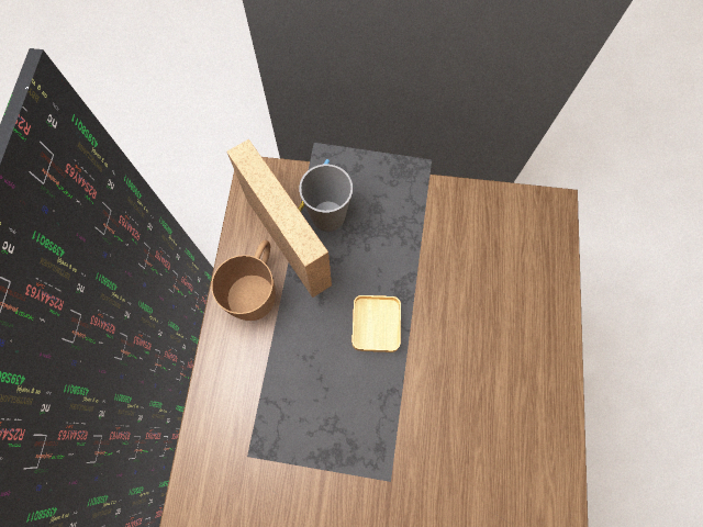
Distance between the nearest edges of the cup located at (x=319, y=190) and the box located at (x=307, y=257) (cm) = 2.3cm
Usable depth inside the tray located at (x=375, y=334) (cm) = 1.5cm
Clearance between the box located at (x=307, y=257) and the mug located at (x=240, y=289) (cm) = 1.2cm
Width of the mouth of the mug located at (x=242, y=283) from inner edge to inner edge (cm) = 8.7cm
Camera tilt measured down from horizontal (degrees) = 71 deg
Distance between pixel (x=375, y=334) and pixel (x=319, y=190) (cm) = 25.2cm
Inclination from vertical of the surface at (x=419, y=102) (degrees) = 0 deg
